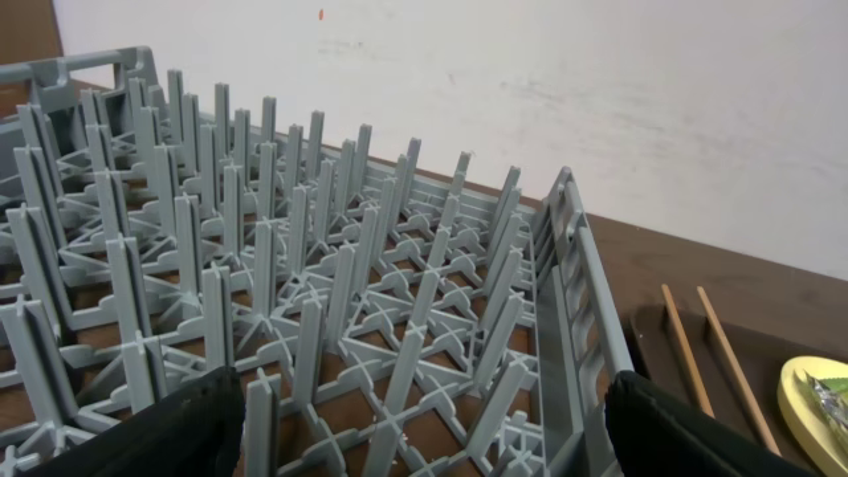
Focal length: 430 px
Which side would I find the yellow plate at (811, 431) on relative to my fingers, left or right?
Right.

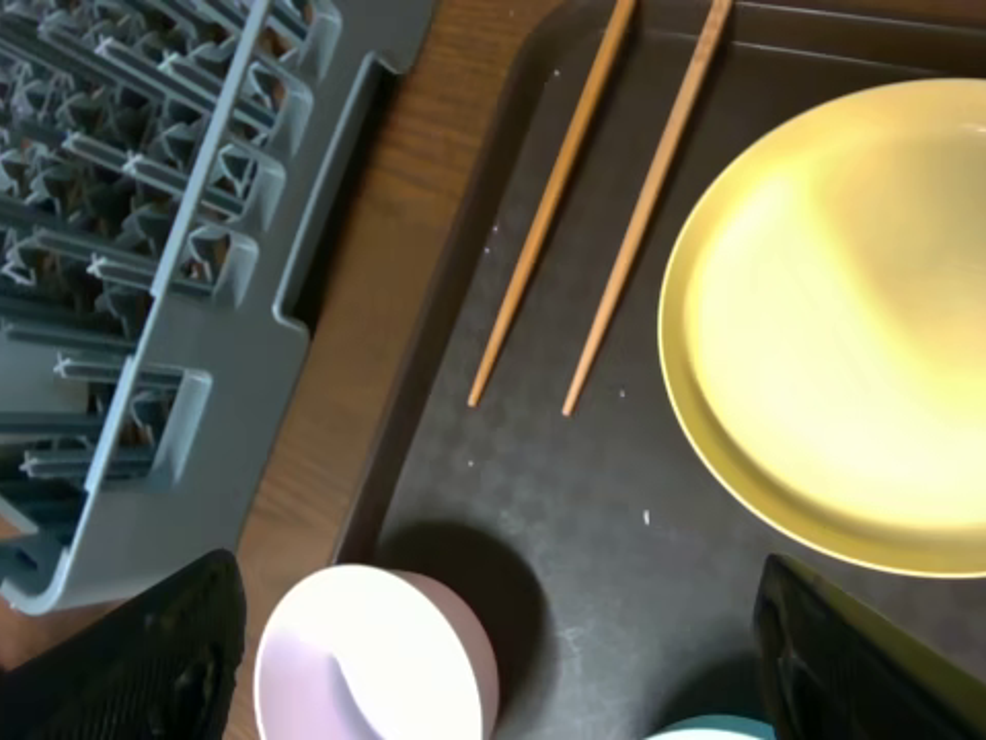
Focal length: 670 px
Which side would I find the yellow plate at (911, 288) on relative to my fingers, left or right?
Right.

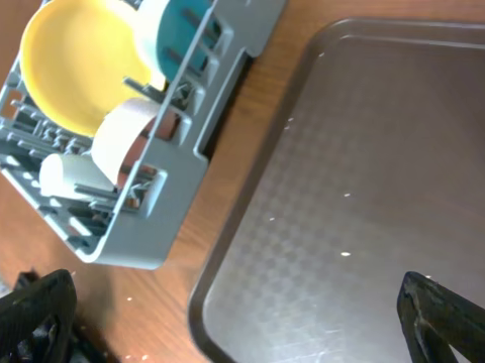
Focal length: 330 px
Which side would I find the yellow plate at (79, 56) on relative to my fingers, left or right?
Left.

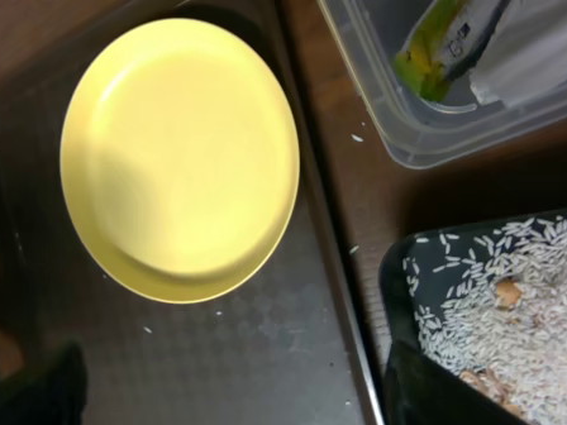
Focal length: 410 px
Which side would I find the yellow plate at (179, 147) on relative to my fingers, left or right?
Left.

